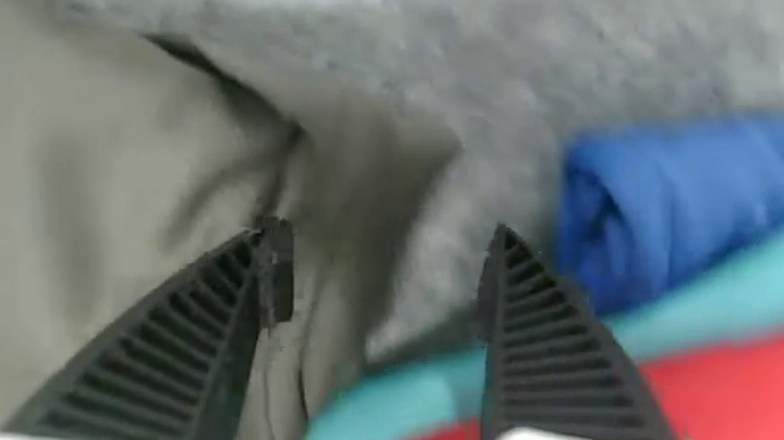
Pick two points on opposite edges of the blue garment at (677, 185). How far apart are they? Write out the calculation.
True size ≈ 3.1 cm
Edge pixels: (671, 124), (687, 280)
Apparent size = √((687 - 671)² + (280 - 124)²) = 157 px
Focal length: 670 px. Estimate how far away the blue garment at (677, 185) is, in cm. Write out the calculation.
Depth = focal length × true size / apparent size = 670 × 3.1 / 157 = 13.2 cm
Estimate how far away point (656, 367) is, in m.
0.112
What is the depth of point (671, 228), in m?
0.122
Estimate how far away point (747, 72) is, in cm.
15.3
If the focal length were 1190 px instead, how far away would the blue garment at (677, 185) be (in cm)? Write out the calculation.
Depth = focal length × true size / apparent size = 1190 × 3.1 / 157 = 23.5 cm
